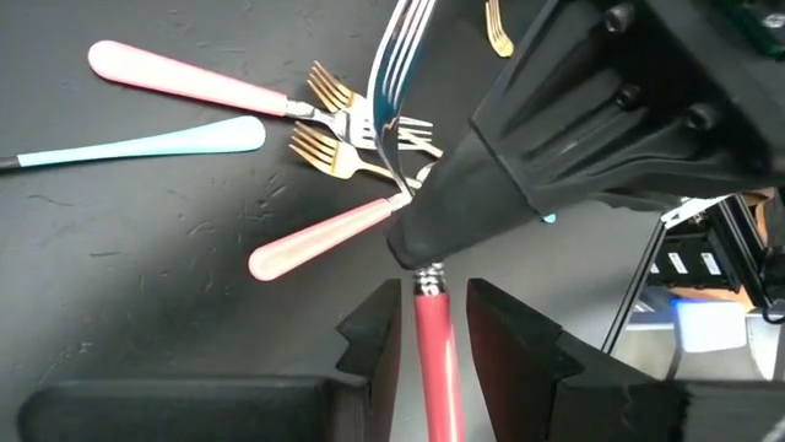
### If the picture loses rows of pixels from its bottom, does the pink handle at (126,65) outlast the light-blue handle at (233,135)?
yes

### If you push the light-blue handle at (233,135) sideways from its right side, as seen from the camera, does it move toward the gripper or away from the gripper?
away from the gripper

